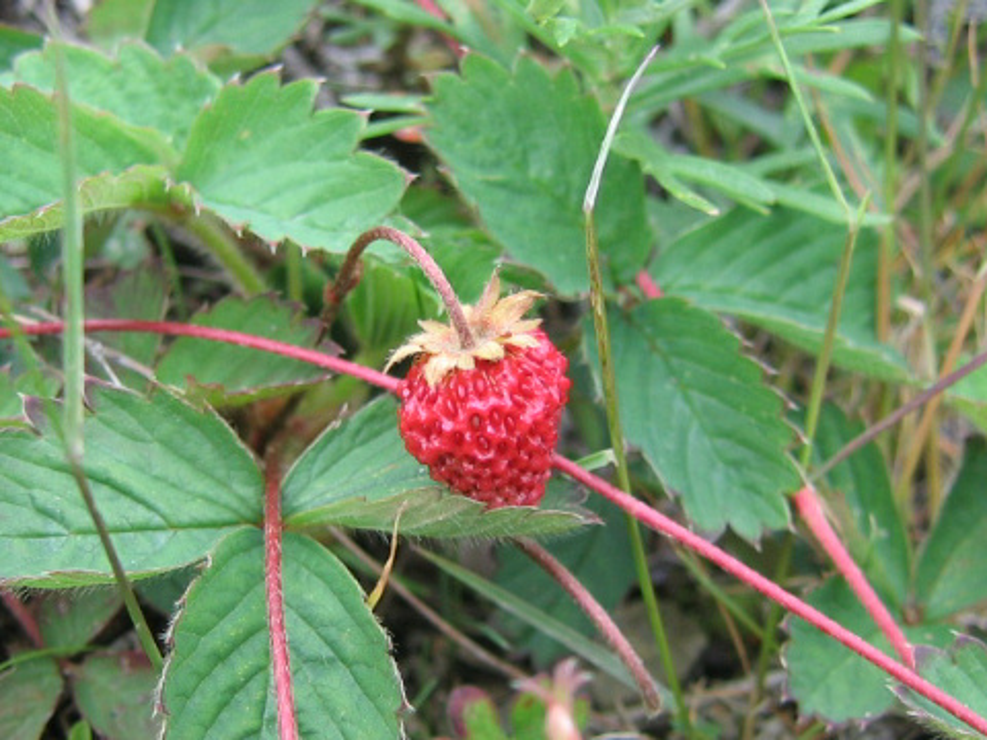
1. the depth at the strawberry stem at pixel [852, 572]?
The strawberry stem at pixel [852, 572] lies at roughly 15.4 centimetres from the camera.
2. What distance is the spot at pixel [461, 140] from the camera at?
In camera coordinates, the spot at pixel [461, 140] has a depth of 16.1 centimetres.
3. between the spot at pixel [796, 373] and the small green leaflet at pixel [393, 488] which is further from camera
Measured from the camera, the farther of the spot at pixel [796, 373] and the small green leaflet at pixel [393, 488] is the spot at pixel [796, 373].
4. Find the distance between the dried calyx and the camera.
From the lens, the dried calyx is about 13.7 centimetres away.
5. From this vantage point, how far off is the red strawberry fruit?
Looking through the camera, the red strawberry fruit is about 13.2 centimetres away.
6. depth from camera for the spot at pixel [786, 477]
The spot at pixel [786, 477] appears at a camera distance of 15.5 centimetres.
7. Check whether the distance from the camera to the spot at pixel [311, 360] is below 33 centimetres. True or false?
True.
